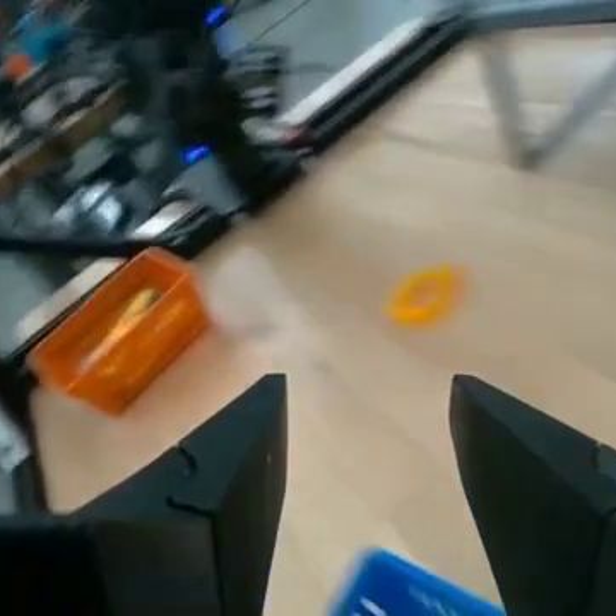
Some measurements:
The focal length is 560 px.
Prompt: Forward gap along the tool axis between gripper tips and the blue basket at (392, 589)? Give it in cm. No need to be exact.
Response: 8

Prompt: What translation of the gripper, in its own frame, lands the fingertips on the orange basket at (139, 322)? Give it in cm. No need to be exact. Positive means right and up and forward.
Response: [-17, -13, 35]

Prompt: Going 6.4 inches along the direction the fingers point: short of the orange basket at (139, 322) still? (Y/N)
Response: Y

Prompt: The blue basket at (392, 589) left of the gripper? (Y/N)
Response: N

